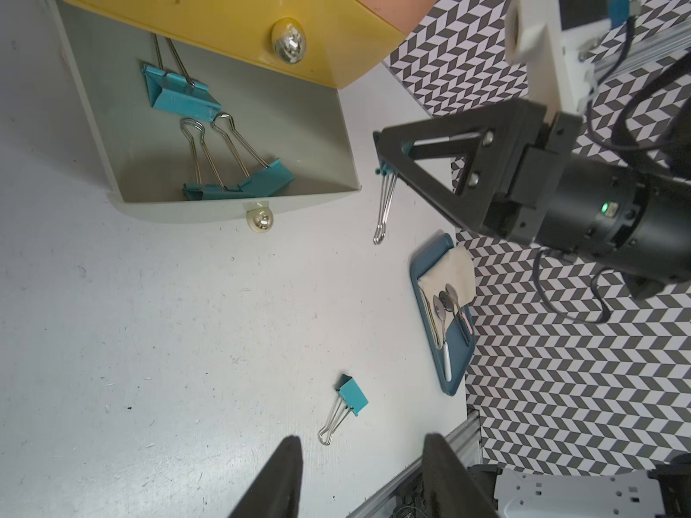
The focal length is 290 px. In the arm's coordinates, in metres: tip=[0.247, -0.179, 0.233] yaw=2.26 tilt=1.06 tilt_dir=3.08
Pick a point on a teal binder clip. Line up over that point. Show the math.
Teal binder clip: pixel (179, 94)
Going straight down, the gripper lands at: (136, 388)
Gap right in the image ≈ -0.011 m, after correcting for the viewing angle (in raw pixels, the point is right of the landing spot)
Gap up in the image ≈ 0.224 m
Image right, in the arm's axes = (cos(yaw), sin(yaw)) = (cos(2.26), sin(2.26)) = (-0.636, 0.772)
Image up, in the arm's axes = (-sin(yaw), cos(yaw)) = (-0.772, -0.636)
Move = gap right × image right + gap up × image up = -0.011 × (-0.636, 0.772) + 0.224 × (-0.772, -0.636) = (-0.166, -0.151) m
Goal = tip + move = (0.247, -0.179) + (-0.166, -0.151) = (0.081, -0.330) m
Distance to move = √((-0.166)² + (-0.151)²) = 0.224 m
Lined up to begin with (within 0.02 m)? 0.224 ≥ 0.02, so no
